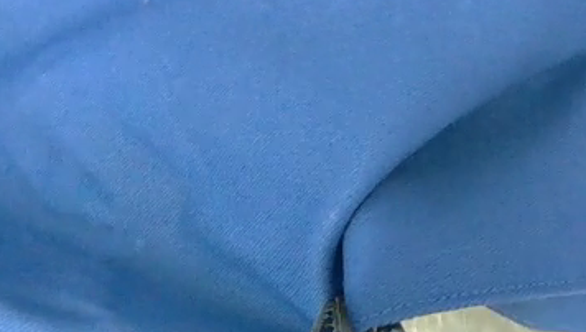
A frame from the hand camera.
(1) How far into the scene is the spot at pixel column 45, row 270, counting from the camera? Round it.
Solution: The camera depth at the spot at pixel column 45, row 270 is 7 in.
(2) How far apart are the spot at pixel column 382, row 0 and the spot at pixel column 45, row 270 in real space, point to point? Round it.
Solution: In the real scene, the spot at pixel column 382, row 0 and the spot at pixel column 45, row 270 are separated by 4 in, point to point.
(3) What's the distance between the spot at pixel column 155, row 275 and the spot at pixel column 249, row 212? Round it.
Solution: distance from the spot at pixel column 155, row 275 to the spot at pixel column 249, row 212 is roughly 1 in
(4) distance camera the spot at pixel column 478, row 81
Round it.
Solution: The spot at pixel column 478, row 81 is at a depth of 6 in.
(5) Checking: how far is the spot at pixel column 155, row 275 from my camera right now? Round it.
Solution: The image puts the spot at pixel column 155, row 275 at a depth of 7 in.
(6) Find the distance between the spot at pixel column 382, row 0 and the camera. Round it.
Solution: Seen from the camera, the spot at pixel column 382, row 0 lies at a depth of 6 in.
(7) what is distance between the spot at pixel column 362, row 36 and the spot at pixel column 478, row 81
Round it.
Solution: Going straight from the spot at pixel column 362, row 36 to the spot at pixel column 478, row 81 covers 1 in.
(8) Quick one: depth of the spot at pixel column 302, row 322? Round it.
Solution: The camera is separated from the spot at pixel column 302, row 322 by 6 in.
